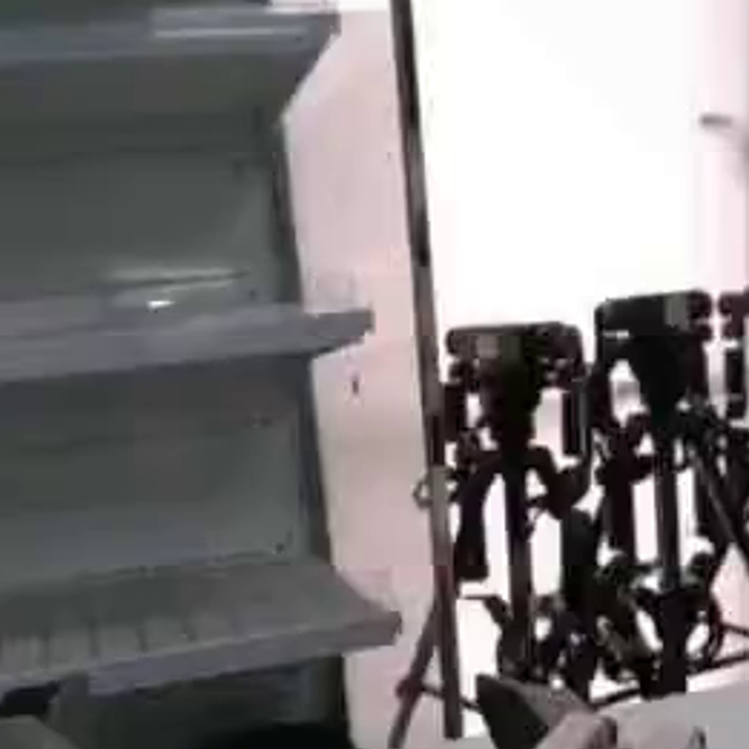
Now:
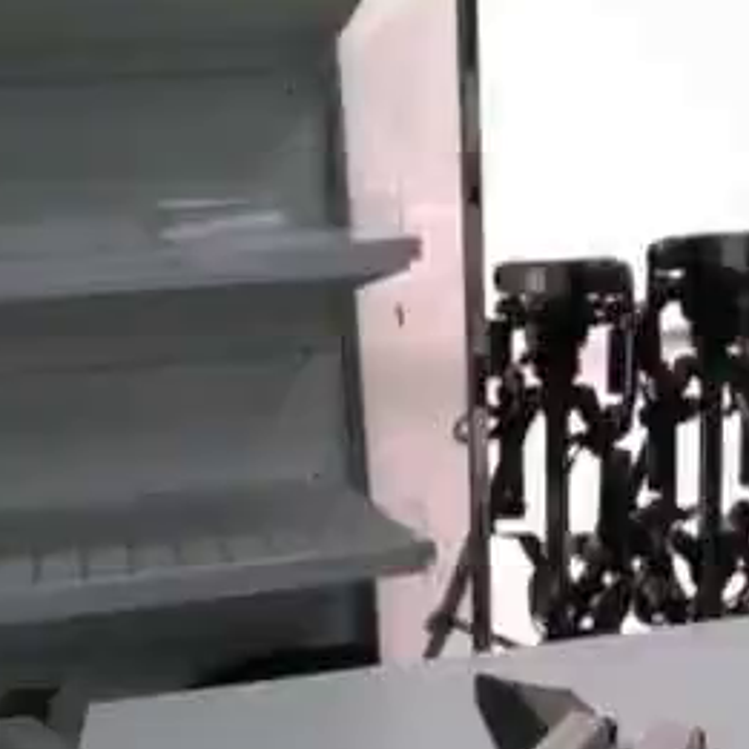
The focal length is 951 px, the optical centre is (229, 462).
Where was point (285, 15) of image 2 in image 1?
[230, 96]
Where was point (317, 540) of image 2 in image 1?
[282, 615]
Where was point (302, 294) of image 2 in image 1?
[257, 368]
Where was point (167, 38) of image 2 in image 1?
[113, 119]
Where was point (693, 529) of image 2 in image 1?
[654, 584]
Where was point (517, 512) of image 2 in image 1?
[481, 574]
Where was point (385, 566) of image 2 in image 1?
[352, 641]
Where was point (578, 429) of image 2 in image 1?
[536, 491]
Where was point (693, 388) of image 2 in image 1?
[645, 446]
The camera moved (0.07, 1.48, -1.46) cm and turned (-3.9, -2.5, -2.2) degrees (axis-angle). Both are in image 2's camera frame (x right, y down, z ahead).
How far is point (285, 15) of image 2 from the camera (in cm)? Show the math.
Match in image 1: (230, 96)
Lens distortion: small
Corrected for the turn = (230, 96) rotated by (3.9, 2.5, 2.2) degrees = (288, 20)
Disparity in y = 20 − 15 = 5 px, too small to triangulate
Estimated depth ≈ 127.2 cm
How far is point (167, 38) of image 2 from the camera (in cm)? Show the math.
Match in image 1: (113, 119)
Lens distortion: small
Corrected for the turn = (113, 119) rotated by (3.9, 2.5, 2.2) degrees = (167, 42)
Disparity in y = 42 − 38 = 4 px, too small to triangulate
Estimated depth ≈ 133.9 cm
